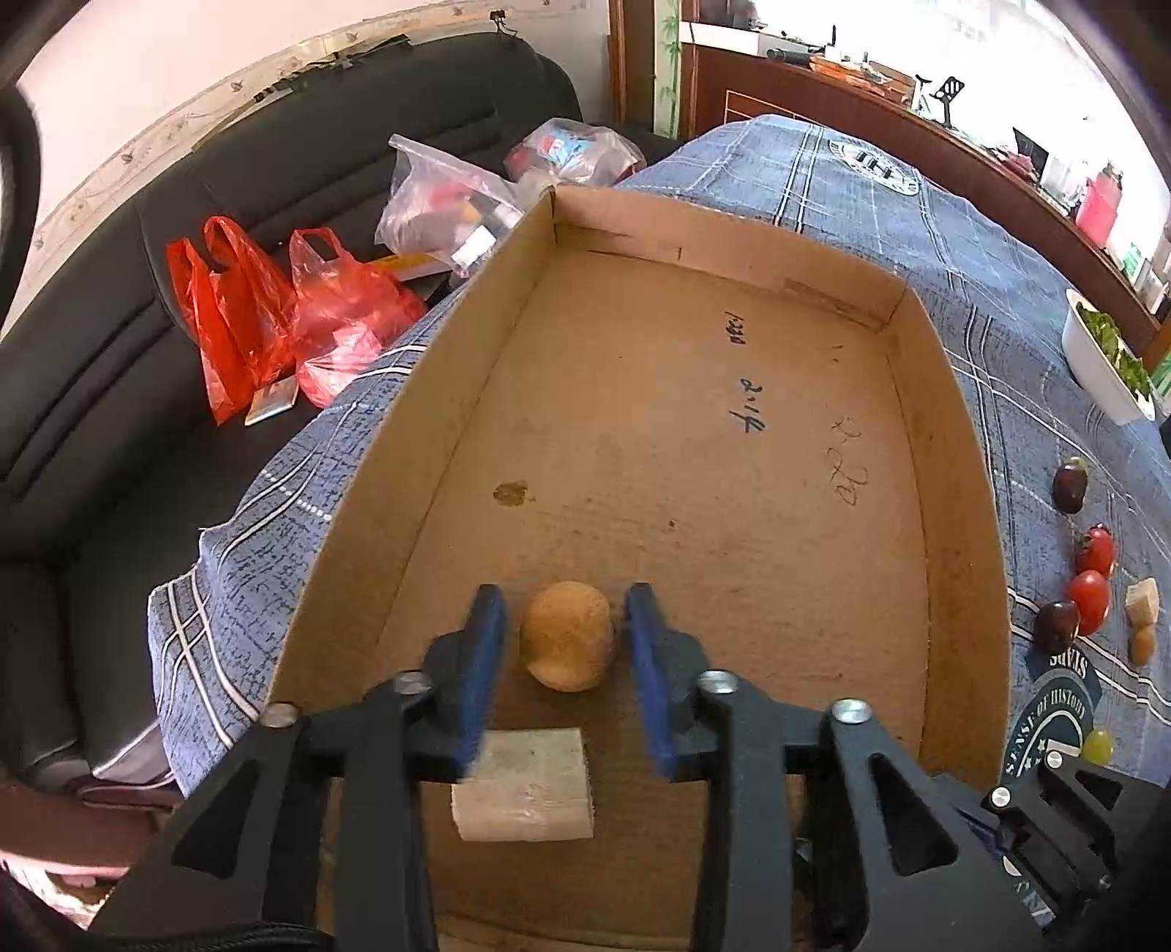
The distance from the pale cut fruit block seen at (524, 784) to the round tan fruit seen at (568, 645) is 3.5 cm.
